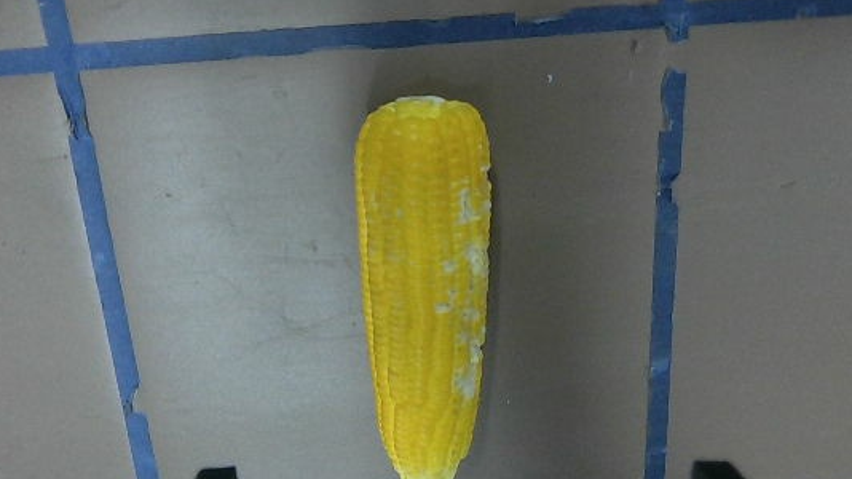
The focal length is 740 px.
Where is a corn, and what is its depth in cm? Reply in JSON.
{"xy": [423, 146], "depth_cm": 25.8}
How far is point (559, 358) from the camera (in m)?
0.34
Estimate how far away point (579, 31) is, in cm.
28.9
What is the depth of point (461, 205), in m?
0.27
